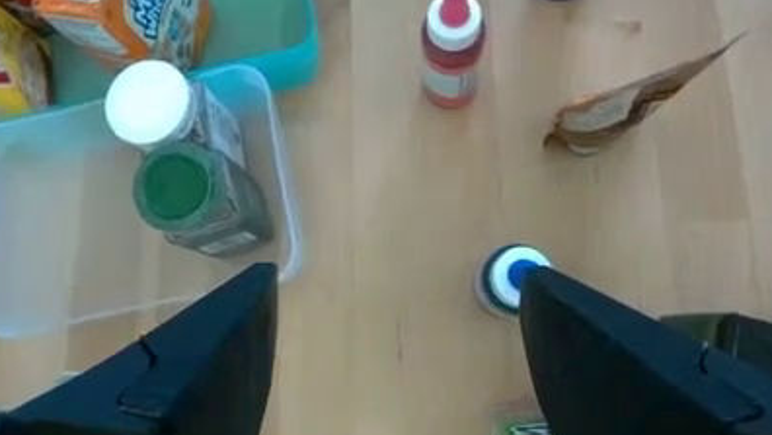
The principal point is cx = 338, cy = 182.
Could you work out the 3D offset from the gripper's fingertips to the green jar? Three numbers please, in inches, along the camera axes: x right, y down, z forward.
-3.0, -0.3, 7.6

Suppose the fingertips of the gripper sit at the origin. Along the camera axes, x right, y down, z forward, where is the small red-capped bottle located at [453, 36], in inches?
1.9, -3.7, 8.3

